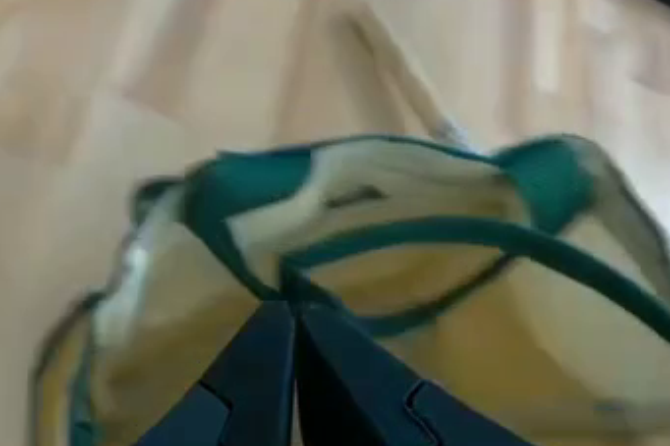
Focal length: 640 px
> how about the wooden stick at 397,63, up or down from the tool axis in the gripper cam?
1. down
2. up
2
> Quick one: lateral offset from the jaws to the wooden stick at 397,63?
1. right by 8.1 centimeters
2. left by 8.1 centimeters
1
